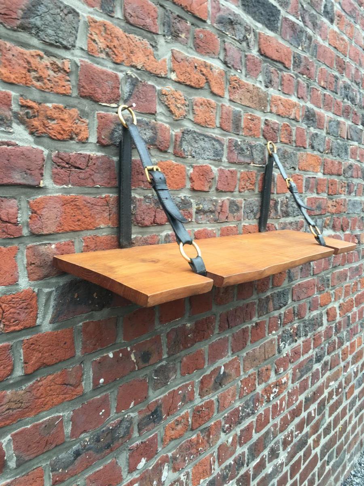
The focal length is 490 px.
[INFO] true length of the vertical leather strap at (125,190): 23.9 centimetres
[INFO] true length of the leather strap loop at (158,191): 30.3 centimetres
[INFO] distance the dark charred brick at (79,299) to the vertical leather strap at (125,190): 23.3 centimetres
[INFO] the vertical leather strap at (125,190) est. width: 2.5 centimetres
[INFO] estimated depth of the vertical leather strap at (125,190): 98.5 centimetres
